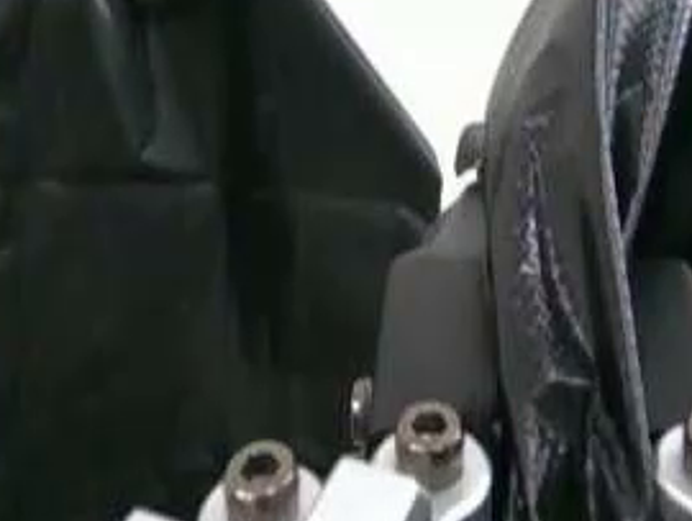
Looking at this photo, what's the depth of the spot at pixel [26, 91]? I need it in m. roughly 0.373 m
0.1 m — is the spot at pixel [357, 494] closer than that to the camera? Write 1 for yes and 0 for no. 1
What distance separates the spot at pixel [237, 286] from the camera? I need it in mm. roughly 449 mm
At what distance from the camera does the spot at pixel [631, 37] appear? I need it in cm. roughly 11.1 cm
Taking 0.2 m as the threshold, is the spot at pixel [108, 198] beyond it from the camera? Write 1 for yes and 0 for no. 1
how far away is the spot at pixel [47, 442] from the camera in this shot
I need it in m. roughly 0.394 m
